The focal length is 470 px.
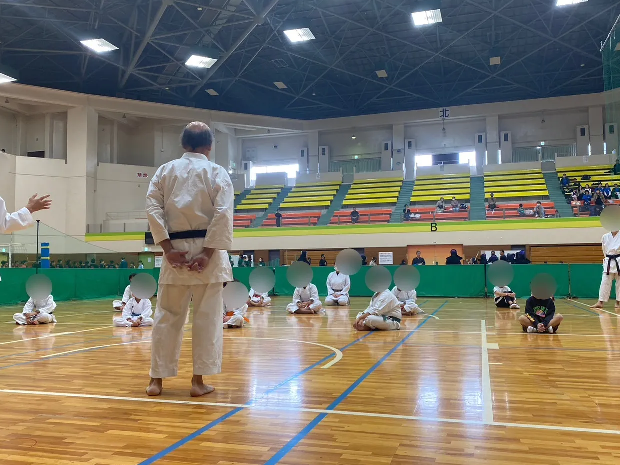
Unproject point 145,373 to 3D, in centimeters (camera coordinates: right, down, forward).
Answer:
(-132, 113, 377)

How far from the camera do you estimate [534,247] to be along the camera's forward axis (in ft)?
61.2

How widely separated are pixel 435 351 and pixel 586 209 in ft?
52.8

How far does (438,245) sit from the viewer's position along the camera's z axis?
19262 mm

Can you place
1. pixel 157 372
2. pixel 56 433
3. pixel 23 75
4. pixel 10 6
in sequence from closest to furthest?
pixel 56 433, pixel 157 372, pixel 10 6, pixel 23 75

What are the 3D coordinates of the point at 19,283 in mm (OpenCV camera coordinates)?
(-7941, 1402, 12955)

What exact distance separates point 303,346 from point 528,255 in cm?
1593

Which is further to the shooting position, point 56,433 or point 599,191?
point 599,191

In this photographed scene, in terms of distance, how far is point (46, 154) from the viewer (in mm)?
22743

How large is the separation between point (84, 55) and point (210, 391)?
68.7ft

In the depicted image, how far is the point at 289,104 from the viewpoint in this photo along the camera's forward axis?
26.8 m

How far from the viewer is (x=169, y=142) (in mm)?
25776

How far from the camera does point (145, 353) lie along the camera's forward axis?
15.6ft

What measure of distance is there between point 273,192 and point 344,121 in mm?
6103

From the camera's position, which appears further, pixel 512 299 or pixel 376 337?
pixel 512 299

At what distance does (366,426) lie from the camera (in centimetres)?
230

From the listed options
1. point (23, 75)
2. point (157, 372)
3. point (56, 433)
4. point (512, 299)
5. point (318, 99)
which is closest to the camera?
point (56, 433)

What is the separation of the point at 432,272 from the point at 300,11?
10.9 metres

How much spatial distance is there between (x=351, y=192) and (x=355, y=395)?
22103 mm

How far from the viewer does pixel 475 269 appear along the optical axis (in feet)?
45.0

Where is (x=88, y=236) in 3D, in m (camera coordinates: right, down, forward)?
(-10.47, 0.23, 22.46)

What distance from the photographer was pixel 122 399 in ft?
9.53

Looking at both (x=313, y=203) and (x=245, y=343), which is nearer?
(x=245, y=343)
